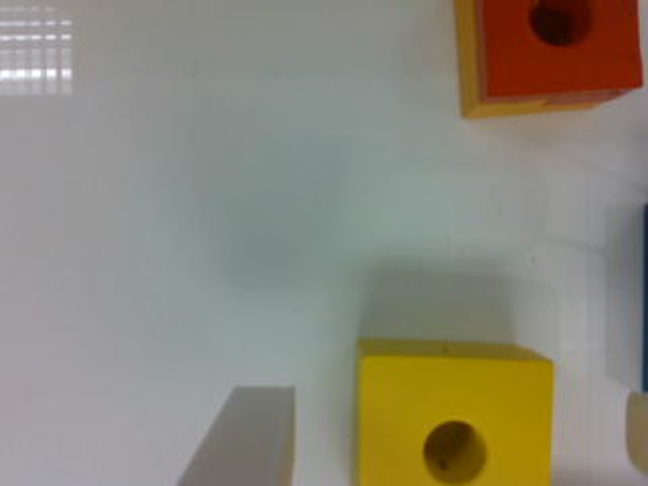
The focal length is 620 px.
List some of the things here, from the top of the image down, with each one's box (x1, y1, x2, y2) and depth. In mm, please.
1. red block with hole: [472, 0, 642, 107], 160 mm
2. yellow block with hole: [456, 0, 599, 119], 177 mm
3. yellow block with hole: [356, 340, 553, 486], 162 mm

